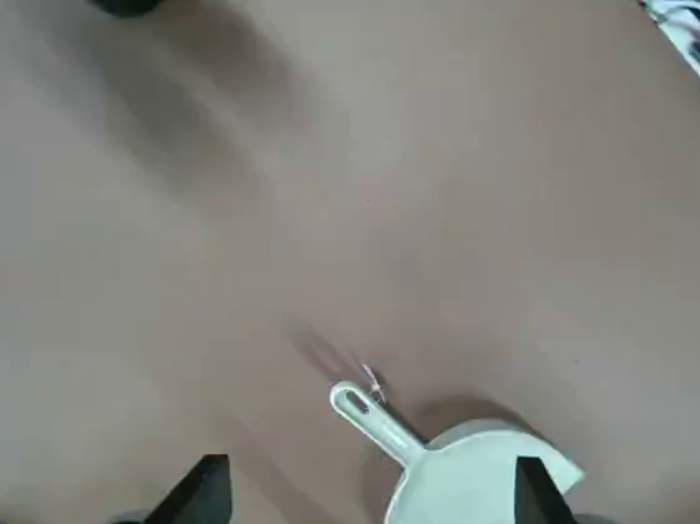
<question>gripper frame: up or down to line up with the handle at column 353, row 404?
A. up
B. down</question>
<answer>B. down</answer>
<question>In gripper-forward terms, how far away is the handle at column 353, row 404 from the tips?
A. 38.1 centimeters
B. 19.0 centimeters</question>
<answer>A. 38.1 centimeters</answer>
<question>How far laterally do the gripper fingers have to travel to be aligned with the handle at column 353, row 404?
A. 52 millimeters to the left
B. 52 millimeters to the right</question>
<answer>A. 52 millimeters to the left</answer>
